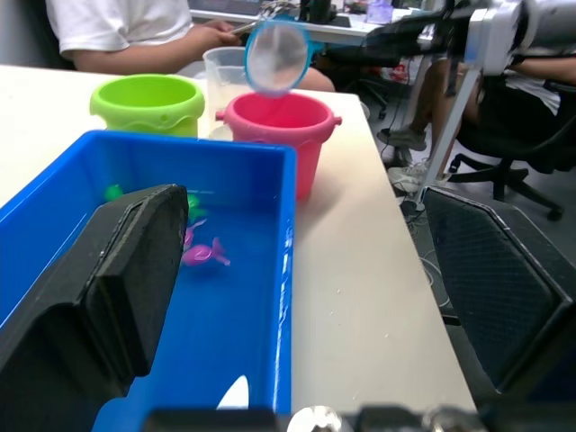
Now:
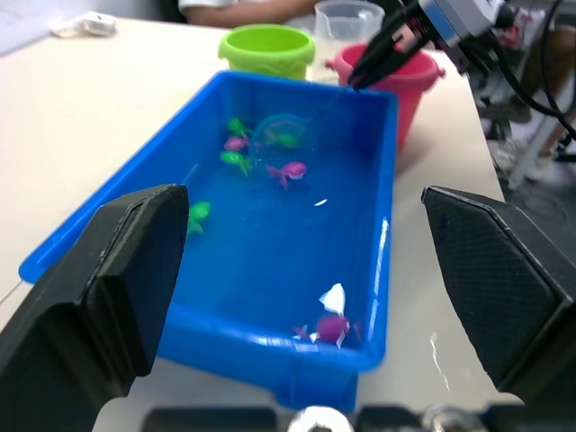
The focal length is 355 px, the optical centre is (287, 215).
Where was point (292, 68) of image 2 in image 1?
[177, 123]
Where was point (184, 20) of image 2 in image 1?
[71, 65]
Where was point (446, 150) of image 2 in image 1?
[353, 195]
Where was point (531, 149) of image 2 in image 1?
[430, 172]
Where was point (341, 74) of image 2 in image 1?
[234, 127]
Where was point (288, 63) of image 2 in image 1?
[172, 118]
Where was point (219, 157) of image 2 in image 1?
hidden
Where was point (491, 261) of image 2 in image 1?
on the gripper
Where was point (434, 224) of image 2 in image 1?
on the gripper
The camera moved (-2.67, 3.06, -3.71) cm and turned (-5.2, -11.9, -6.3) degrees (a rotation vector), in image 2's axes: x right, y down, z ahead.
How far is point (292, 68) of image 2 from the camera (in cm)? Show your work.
Same point in image 1: (177, 123)
Lens distortion: small
Without the rotation = (177, 123) rotated by (5.2, 11.9, 6.3) degrees = (264, 84)
Parallax in x = 264 - 292 = -28 px
Pixels from centre = 264 - 287 = -23 px
Depth = (focal length * move right - pixels from centre * move ahead) / parallax = (355 * (-2.67) - (-23) * (-3.71)) / (-28) = (-947.85 - 85.33) / (-28) = -1033.18 / (-28) = 36.9 cm
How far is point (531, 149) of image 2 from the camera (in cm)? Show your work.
Same point in image 1: (430, 172)
Lens distortion: small
Without the rotation = (430, 172) rotated by (5.2, 11.9, 6.3) degrees = (534, 154)
Parallax in y = 154 - 149 = 5 px, too small to triangulate
Depth ≈ 126.4 cm
